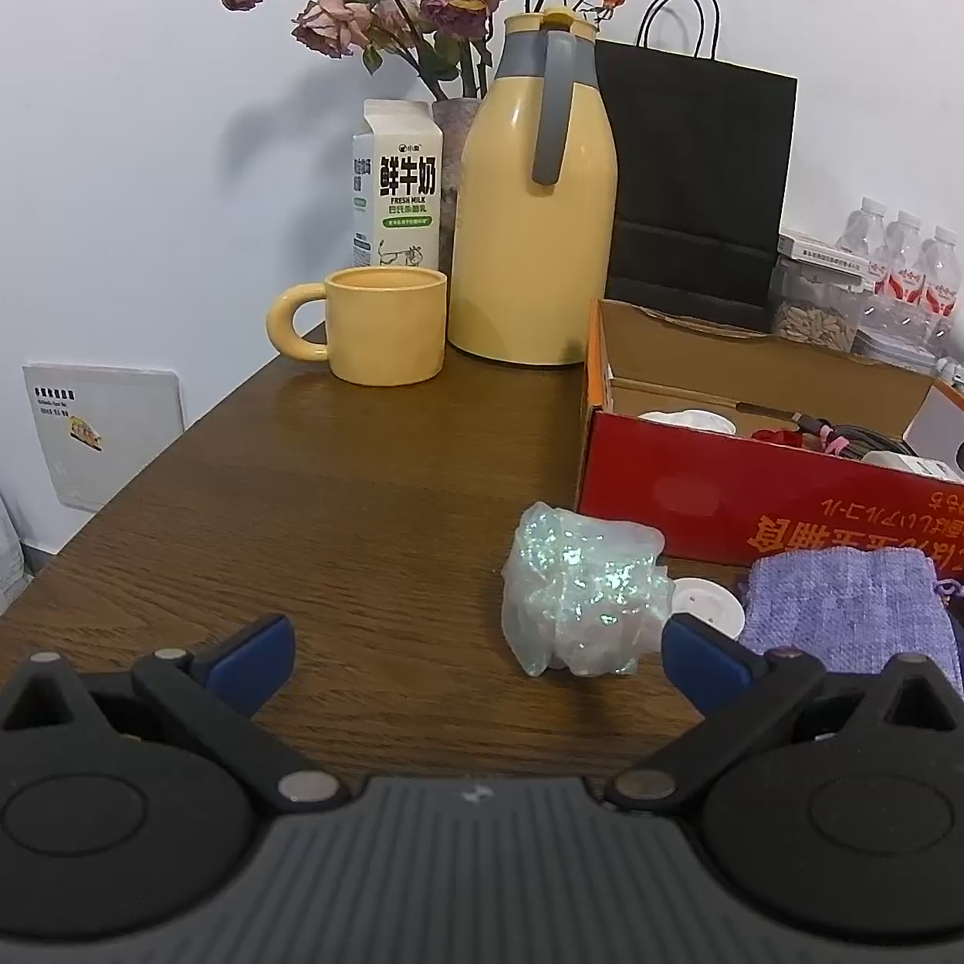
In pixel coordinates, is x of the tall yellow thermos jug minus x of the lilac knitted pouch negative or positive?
negative
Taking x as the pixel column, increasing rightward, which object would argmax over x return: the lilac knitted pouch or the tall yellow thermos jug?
the lilac knitted pouch
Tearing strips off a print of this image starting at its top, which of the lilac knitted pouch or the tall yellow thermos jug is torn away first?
the tall yellow thermos jug
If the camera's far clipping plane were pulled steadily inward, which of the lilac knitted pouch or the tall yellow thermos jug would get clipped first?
the tall yellow thermos jug
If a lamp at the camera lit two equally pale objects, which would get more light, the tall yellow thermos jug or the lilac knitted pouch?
the lilac knitted pouch
